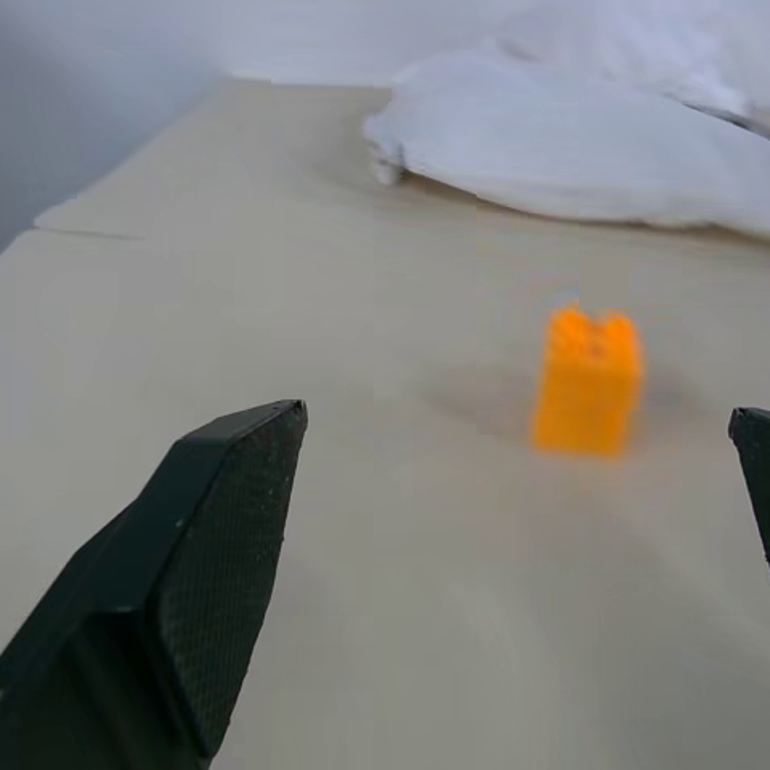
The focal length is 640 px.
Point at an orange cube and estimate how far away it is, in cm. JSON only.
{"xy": [592, 376], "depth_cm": 20.7}
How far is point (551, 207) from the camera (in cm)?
38.3
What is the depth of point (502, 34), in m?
0.622
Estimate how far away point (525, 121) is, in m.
0.393
